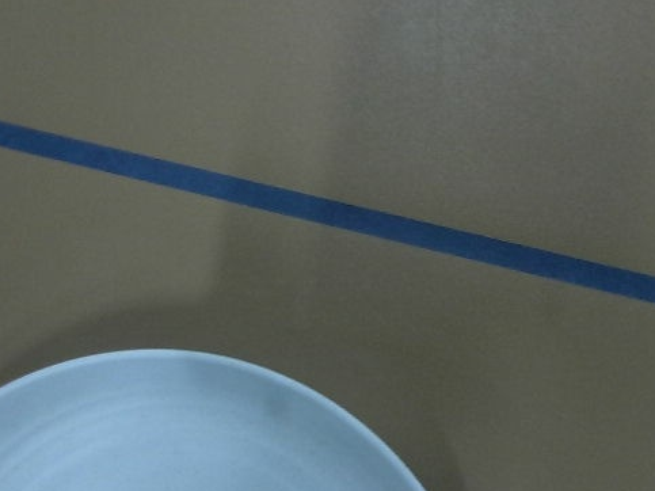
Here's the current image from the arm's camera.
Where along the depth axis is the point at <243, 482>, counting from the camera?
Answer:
0.238m
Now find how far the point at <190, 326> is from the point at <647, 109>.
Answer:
0.199m
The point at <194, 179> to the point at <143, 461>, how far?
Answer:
0.110m
